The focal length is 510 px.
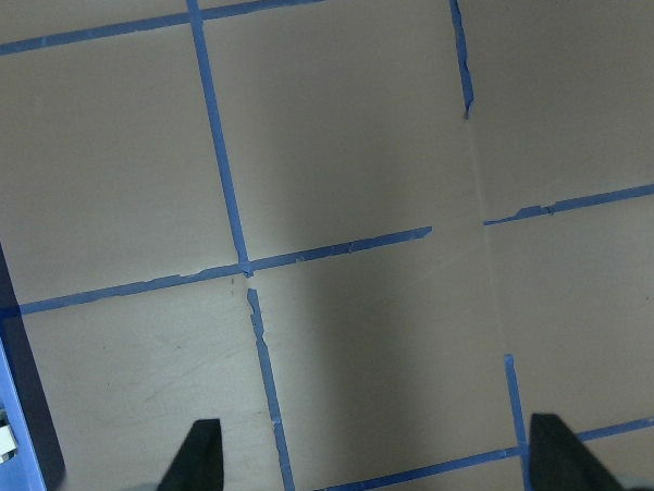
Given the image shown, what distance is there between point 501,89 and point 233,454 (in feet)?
1.445

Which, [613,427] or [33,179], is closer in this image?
[33,179]

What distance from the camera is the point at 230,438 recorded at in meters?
0.514

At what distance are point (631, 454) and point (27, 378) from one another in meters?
0.626

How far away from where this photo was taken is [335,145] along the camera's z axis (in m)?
0.470

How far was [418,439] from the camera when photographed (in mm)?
526

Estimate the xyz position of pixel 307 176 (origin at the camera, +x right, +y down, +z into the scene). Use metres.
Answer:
(-0.018, -0.064, 0.473)

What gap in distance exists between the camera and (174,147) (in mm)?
463

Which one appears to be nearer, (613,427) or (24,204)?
(24,204)

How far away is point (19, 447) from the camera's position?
0.479m

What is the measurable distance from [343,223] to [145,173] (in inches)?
7.34

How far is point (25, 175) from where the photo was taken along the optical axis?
0.461 m

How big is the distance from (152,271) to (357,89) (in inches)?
9.98

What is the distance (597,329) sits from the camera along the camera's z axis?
515mm

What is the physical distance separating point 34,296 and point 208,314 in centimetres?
16.1

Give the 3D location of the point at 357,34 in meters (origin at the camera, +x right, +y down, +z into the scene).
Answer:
(0.027, -0.188, 0.453)

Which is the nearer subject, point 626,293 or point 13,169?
point 13,169

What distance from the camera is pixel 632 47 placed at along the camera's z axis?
0.467m

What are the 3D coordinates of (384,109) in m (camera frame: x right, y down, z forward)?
(0.053, -0.125, 0.466)

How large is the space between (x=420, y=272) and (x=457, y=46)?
21.2 cm

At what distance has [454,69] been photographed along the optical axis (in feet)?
1.517
